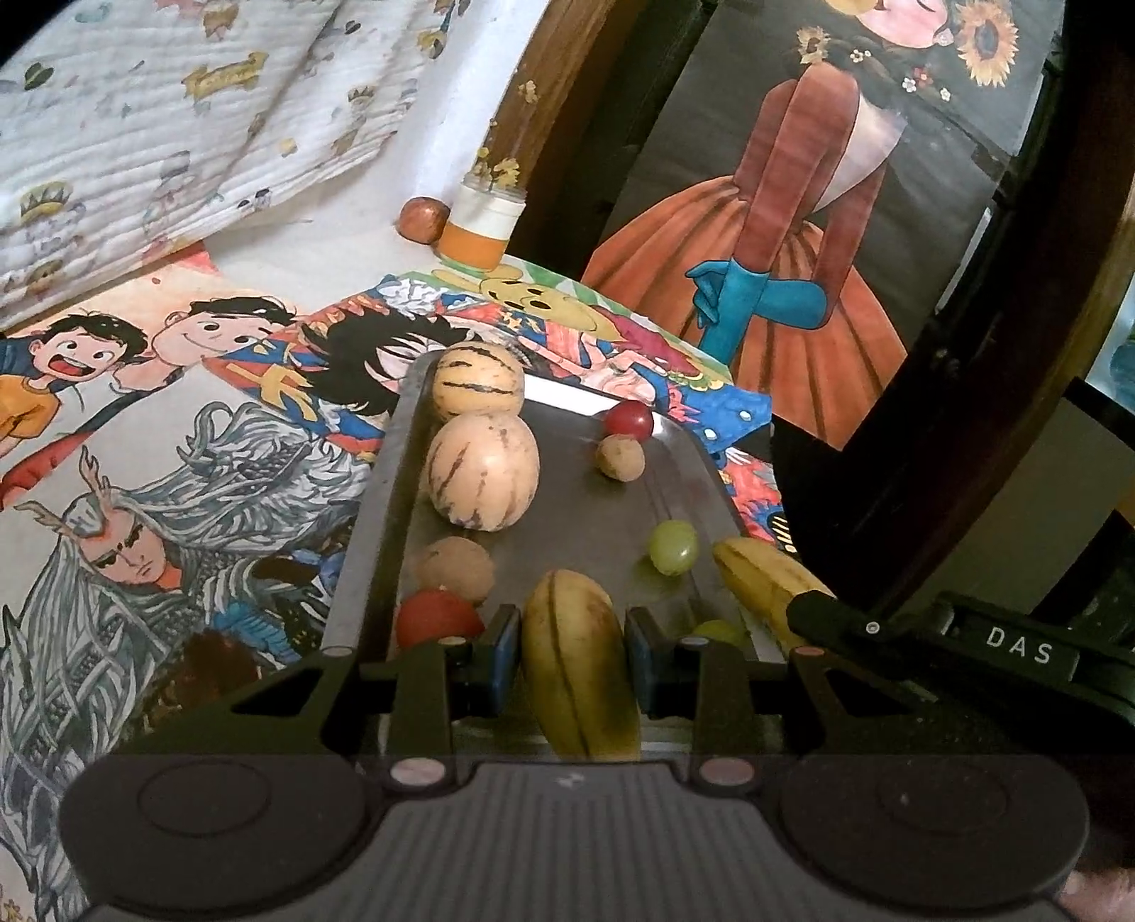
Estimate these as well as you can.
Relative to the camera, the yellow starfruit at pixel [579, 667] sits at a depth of 13 centimetres.
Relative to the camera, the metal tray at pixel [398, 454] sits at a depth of 23 centimetres.
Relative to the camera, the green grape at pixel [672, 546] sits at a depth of 25 centimetres.
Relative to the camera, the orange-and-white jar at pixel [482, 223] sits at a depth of 53 centimetres.
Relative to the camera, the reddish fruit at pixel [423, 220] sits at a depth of 56 centimetres.
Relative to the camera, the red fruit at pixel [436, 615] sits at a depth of 16 centimetres.
